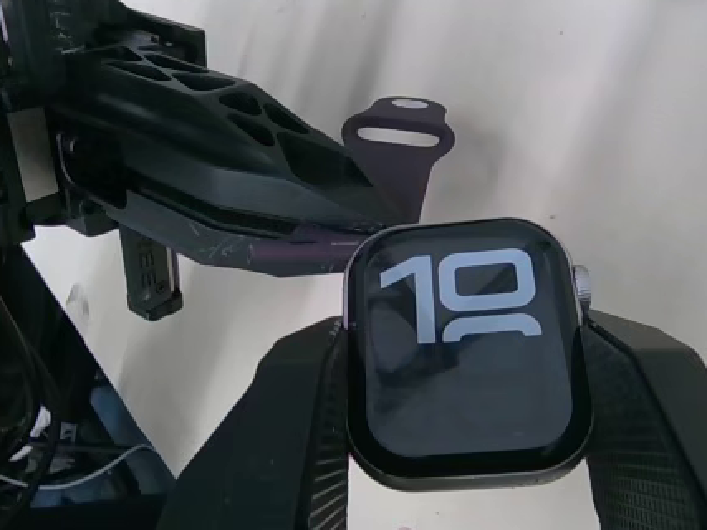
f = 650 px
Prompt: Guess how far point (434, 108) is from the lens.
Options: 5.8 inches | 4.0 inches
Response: 5.8 inches

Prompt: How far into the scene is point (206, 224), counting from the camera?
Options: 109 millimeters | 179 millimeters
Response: 109 millimeters

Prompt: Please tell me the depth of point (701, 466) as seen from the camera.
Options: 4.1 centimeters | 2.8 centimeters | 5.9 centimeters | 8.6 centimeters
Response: 5.9 centimeters

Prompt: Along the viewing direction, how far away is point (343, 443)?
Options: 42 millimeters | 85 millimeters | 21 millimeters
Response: 85 millimeters

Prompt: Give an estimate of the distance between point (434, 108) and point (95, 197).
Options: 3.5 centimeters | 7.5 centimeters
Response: 7.5 centimeters

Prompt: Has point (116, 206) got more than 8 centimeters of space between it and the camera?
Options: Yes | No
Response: Yes

